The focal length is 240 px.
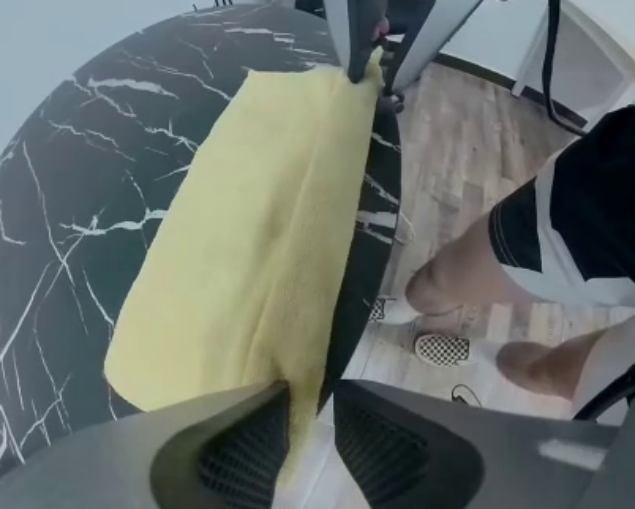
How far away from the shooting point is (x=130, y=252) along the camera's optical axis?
0.138 meters

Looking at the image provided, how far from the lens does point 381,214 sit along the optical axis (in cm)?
13.7

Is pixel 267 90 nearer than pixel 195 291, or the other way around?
pixel 195 291

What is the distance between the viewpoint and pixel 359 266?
0.415ft

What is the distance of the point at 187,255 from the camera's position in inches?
5.28

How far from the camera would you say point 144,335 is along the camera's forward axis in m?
0.118

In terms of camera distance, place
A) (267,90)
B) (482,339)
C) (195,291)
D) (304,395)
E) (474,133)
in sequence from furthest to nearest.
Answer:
1. (474,133)
2. (482,339)
3. (267,90)
4. (195,291)
5. (304,395)

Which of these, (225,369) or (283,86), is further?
(283,86)

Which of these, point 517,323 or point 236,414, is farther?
point 517,323

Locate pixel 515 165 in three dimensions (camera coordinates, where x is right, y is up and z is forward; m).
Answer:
(1.002, 0.460, 0.984)

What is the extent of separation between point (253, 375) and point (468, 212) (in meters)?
1.059

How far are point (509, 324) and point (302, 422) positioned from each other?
1001 mm

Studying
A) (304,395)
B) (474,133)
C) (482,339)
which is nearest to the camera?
(304,395)

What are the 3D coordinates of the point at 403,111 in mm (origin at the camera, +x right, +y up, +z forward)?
(443, 734, 1098)

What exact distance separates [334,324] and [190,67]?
1.020ft

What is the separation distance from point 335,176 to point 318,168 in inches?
0.49

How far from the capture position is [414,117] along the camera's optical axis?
108.4 cm

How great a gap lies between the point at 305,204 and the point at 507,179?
1.269 meters

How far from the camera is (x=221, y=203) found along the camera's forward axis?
145 millimetres

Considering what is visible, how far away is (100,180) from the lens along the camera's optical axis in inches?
6.48

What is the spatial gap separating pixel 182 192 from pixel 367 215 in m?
0.126

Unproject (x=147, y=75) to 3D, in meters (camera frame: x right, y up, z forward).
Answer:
(-0.212, 0.233, 0.223)

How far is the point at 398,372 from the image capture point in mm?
732
